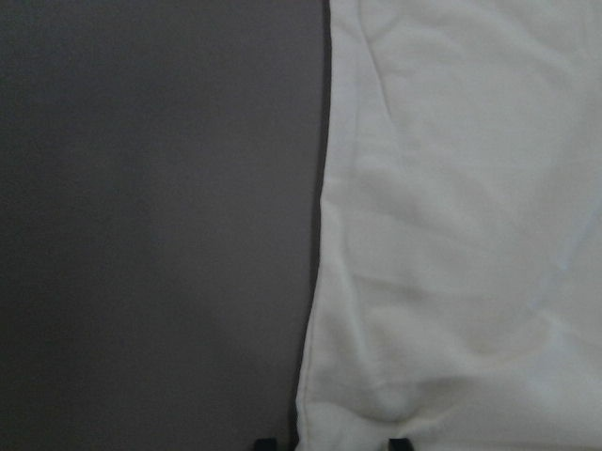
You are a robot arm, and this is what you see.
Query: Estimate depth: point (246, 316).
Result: ~156 millimetres.
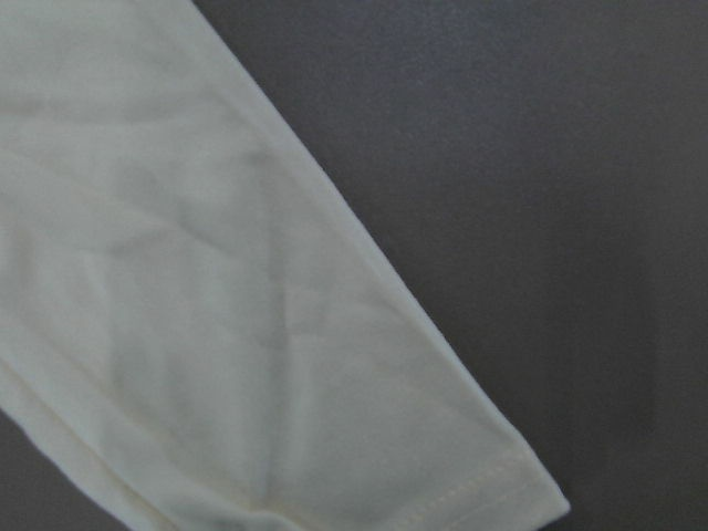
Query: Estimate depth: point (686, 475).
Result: ~148 millimetres.
